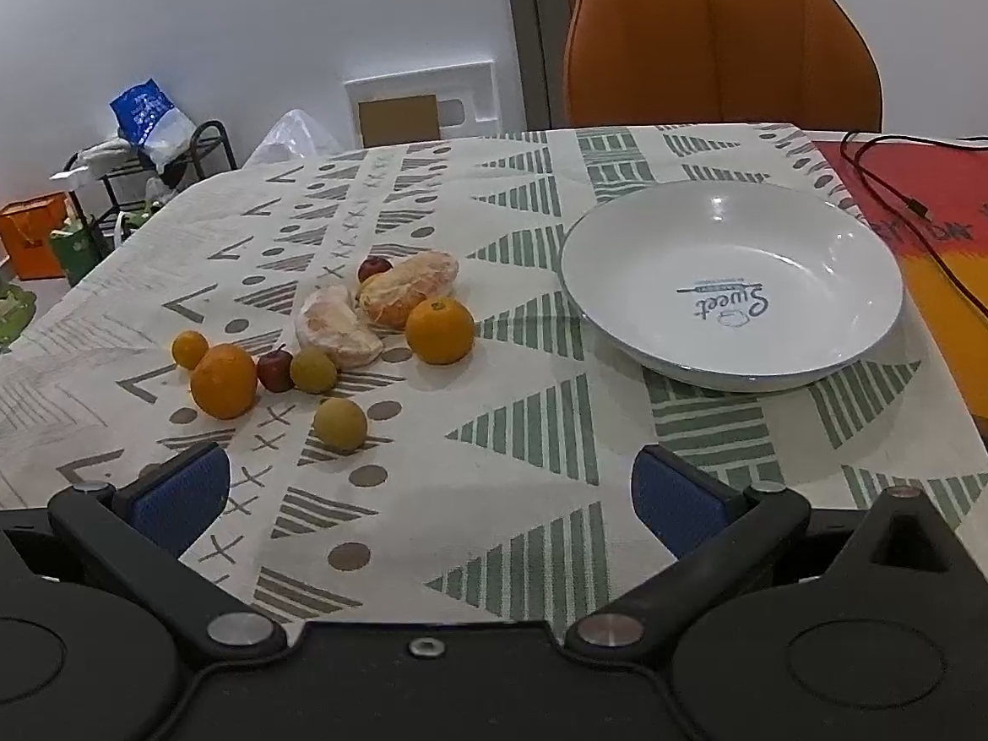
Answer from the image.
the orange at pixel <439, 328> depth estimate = 350 mm.
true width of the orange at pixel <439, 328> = 39 mm.
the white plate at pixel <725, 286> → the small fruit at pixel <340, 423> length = 245 mm.
